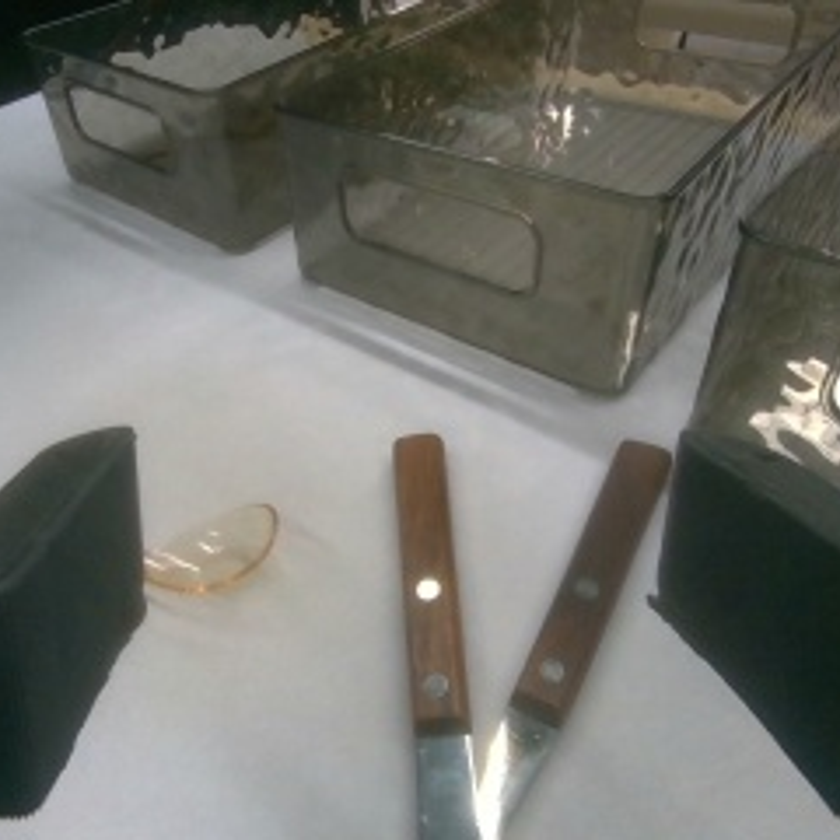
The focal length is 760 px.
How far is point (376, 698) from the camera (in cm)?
19.3
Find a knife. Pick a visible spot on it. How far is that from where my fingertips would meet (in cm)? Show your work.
Where the fingertips would meet: at (391, 464), depth ≈ 11.2 cm
Knife: at (572, 631), depth ≈ 19.1 cm
Forward = object depth - fingertip depth = 19.1 - 11.2 = 7.9 cm
Right of the fingertips ≈ 5.2 cm
Down from the fingertips ≈ 4.7 cm
Straight-line distance = √(forward² + right² + down²) = √(7.9² + 5.2² + 4.7²) = 10.6 cm
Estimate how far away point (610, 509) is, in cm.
21.8
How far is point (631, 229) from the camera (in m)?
0.22
